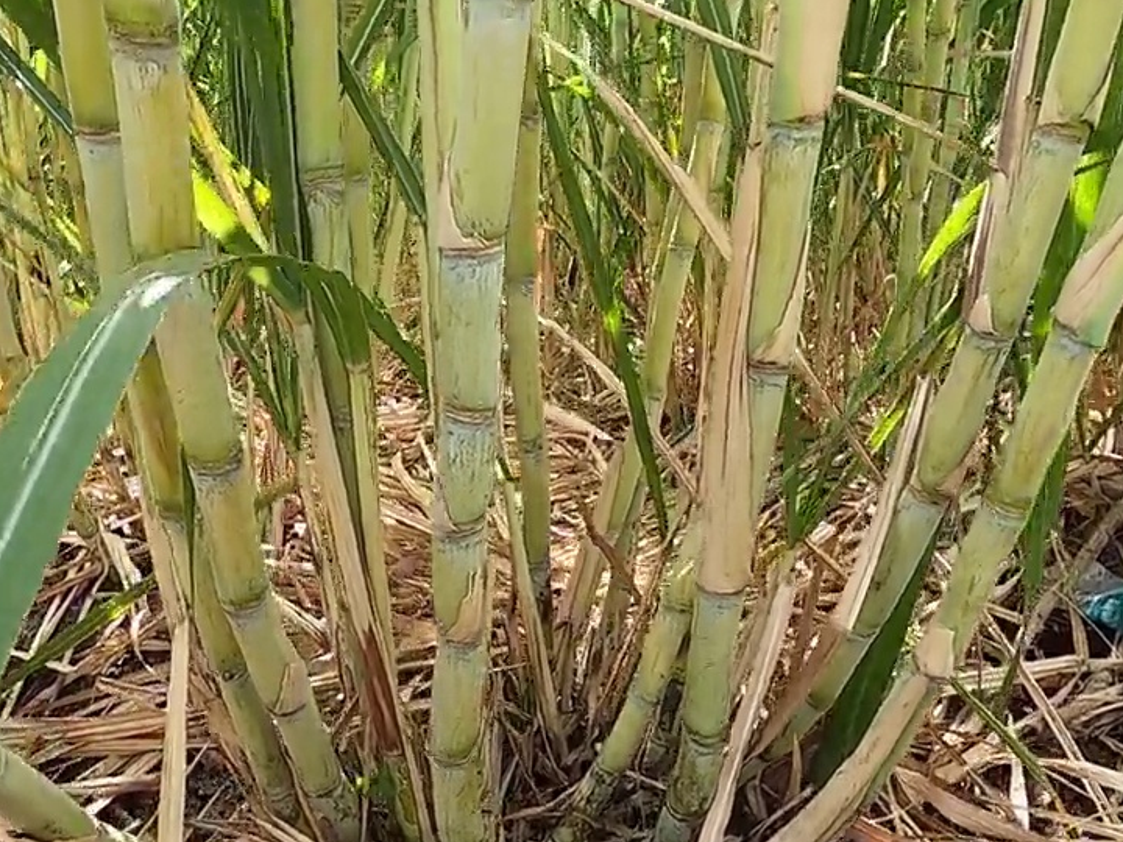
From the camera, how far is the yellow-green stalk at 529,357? That's 1.11 meters.
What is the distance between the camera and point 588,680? Somewhere near 1.21 meters.
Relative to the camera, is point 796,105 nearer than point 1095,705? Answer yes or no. yes
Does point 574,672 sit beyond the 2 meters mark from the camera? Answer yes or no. no
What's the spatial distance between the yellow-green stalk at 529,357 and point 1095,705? Around 0.67 meters, point to point.
